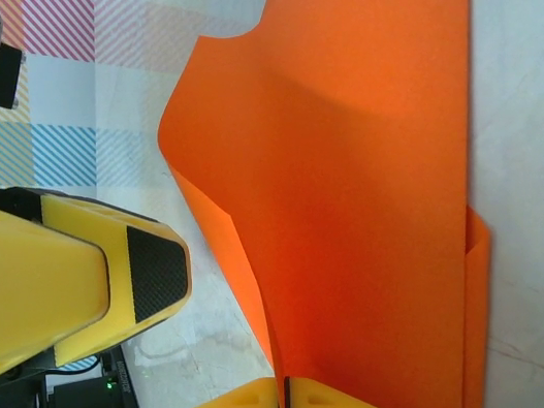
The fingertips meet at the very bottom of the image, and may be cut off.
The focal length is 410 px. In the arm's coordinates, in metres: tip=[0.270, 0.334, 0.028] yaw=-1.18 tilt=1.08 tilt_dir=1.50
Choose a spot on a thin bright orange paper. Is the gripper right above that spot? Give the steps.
Thin bright orange paper: pixel (315, 127)
Spot straight below the gripper: (332, 387)
Gap right in the image ≈ -0.006 m
Gap up in the image ≈ 0.064 m
Image right, in the arm's axes = (cos(yaw), sin(yaw)) = (cos(-1.18), sin(-1.18)) = (0.381, -0.925)
Image up, in the arm's axes = (-sin(yaw), cos(yaw)) = (0.925, 0.381)
Move = gap right · image right + gap up · image up = -0.006 · (0.381, -0.925) + 0.064 · (0.925, 0.381) = (0.057, 0.030) m
Goal = tip + move = (0.270, 0.334) + (0.057, 0.030) = (0.327, 0.364) m
Length of the move = √(0.057² + 0.030²) = 0.064 m
Lined up (within 0.02 m)? 0.064 ≥ 0.02, so no
